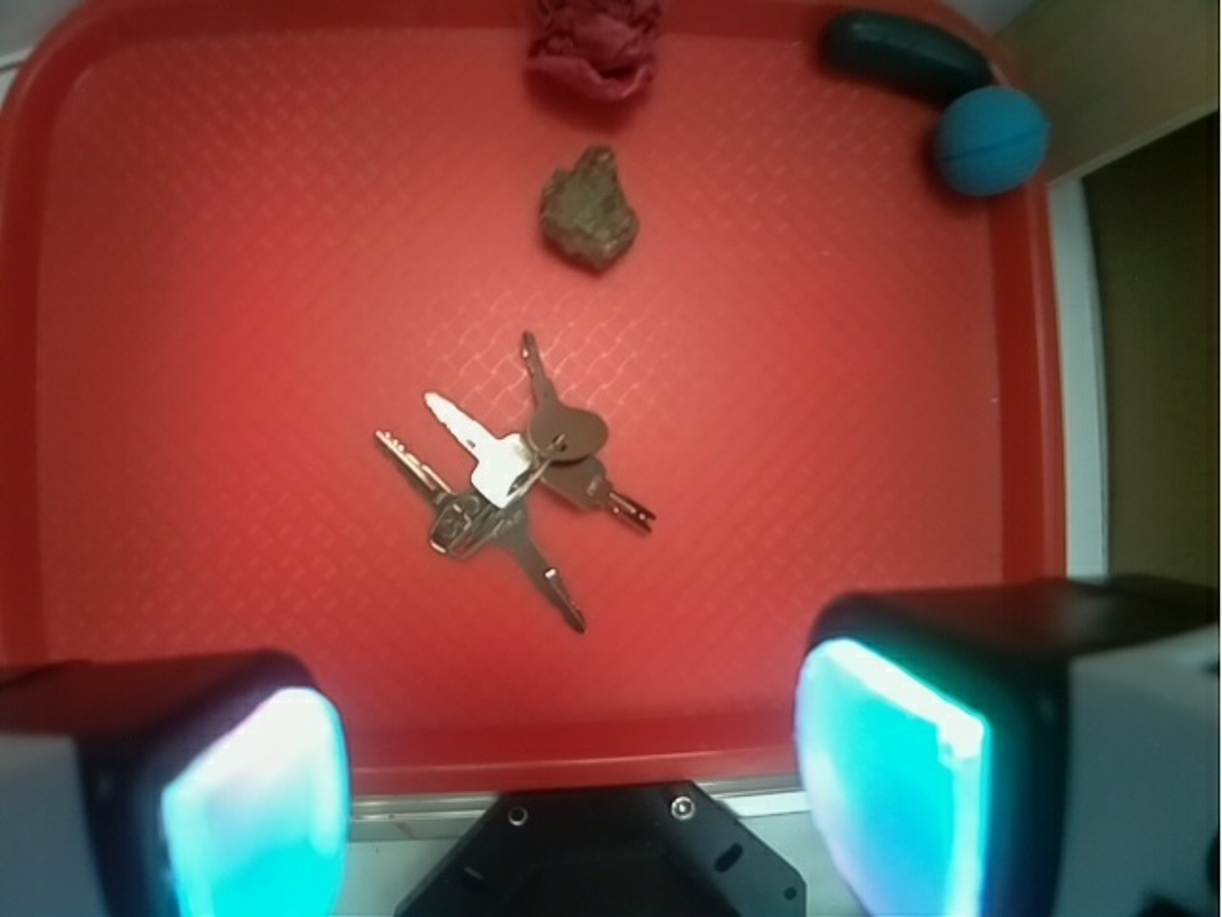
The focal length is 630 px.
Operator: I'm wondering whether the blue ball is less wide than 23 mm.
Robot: nope
